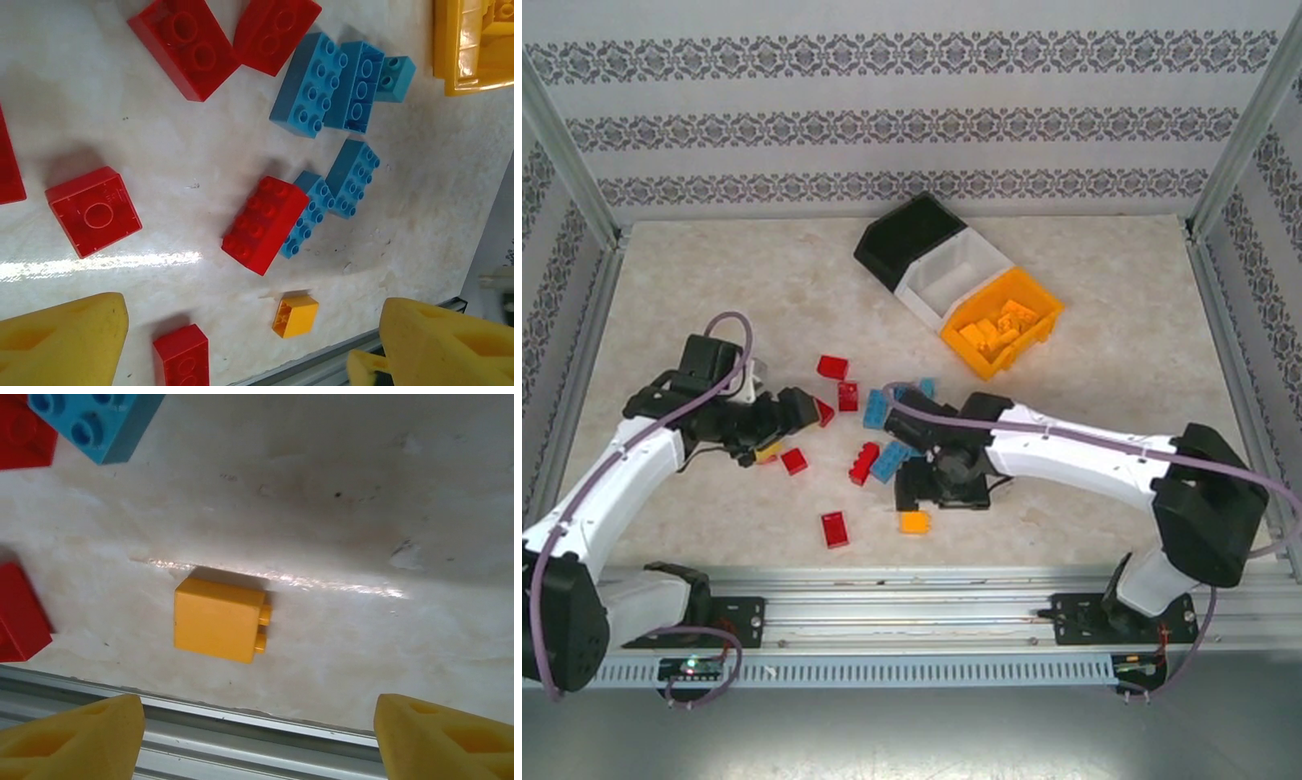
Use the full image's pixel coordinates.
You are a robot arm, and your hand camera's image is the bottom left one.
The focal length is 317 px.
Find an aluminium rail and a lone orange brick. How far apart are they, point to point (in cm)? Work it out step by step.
Aluminium rail: pixel (241, 732), depth ≈ 19.7 cm
Lone orange brick: pixel (219, 619), depth ≈ 14.0 cm
Gap across the image ≈ 7.6 cm
Depth gap = 19.7 - 14.0 = 5.7 cm
Distance = sqrt(gap across the image^2 + depth gap^2) = sqrt(7.6^2 + 5.7^2) = 9.5 cm
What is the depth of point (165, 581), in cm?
15.4
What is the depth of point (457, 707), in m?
0.16
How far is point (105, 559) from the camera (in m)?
0.15
